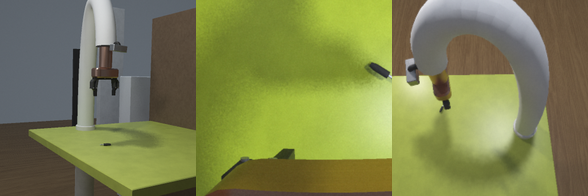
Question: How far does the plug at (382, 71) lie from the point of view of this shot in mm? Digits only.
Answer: 304

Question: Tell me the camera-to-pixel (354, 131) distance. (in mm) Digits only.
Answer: 328

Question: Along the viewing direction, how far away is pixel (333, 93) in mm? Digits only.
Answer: 327

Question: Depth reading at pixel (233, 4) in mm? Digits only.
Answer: 339

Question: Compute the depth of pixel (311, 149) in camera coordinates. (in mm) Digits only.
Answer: 341

